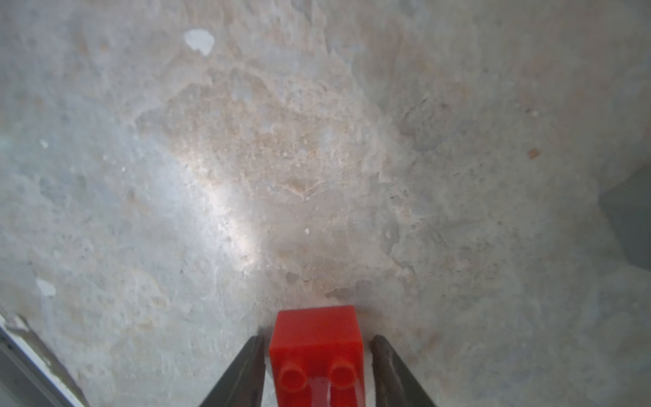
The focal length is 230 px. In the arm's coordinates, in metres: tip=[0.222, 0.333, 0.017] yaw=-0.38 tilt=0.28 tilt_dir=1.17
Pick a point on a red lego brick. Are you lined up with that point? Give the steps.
Red lego brick: at (317, 338)
Spot straight below the gripper: (316, 346)
Gap right in the picture: about -0.001 m
Gap up in the picture: about 0.015 m
Picture right, in the arm's axes = (cos(yaw), sin(yaw)) = (cos(-0.38), sin(-0.38)) = (0.929, -0.371)
Picture up, in the arm's axes = (-sin(yaw), cos(yaw)) = (0.371, 0.929)
Move = gap right * picture right + gap up * picture up = -0.001 * (0.929, -0.371) + 0.015 * (0.371, 0.929) = (0.005, 0.014) m
New position = tip + move = (0.222, 0.333) + (0.005, 0.014) = (0.227, 0.347) m
Distance to move = sqrt(0.005^2 + 0.014^2) = 0.015 m
Lined up (within 0.02 m)? 0.015 < 0.02, so yes
